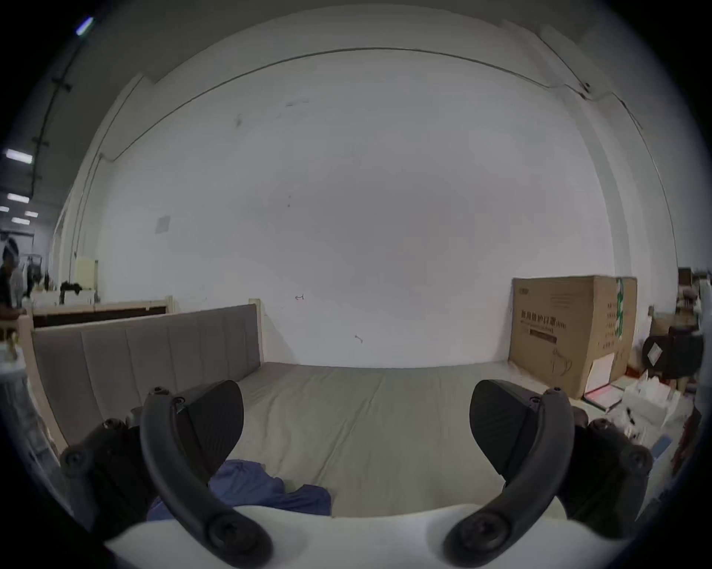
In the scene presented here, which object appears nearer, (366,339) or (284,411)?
(284,411)

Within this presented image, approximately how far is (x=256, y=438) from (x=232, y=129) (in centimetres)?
205.0

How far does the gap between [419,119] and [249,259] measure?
146.2 cm

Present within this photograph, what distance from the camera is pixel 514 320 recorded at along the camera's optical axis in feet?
3.339

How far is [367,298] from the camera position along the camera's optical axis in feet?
3.707

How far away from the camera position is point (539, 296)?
802mm

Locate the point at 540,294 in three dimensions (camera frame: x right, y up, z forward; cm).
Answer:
(92.1, -4.6, 79.6)

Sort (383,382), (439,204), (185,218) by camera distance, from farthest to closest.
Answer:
(185,218) → (439,204) → (383,382)

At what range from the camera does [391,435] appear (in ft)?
1.705

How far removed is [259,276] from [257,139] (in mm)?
1039

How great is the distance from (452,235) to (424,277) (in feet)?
0.959

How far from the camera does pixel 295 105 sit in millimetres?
1188

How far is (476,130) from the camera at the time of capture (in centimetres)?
104.6

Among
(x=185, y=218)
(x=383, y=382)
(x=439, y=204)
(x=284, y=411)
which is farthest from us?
(x=185, y=218)

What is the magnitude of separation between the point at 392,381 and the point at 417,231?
2.600 feet

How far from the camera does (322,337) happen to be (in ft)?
3.775

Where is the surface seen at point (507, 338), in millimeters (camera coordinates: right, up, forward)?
(914, -319, 1046)

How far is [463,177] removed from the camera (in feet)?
3.508

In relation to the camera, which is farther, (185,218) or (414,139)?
(185,218)

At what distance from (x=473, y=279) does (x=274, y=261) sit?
1.154 metres

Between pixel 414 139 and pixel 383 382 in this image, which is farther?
pixel 414 139

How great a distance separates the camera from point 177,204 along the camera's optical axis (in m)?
1.276

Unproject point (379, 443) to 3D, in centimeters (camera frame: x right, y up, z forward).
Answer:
(6.5, -44.7, 48.4)
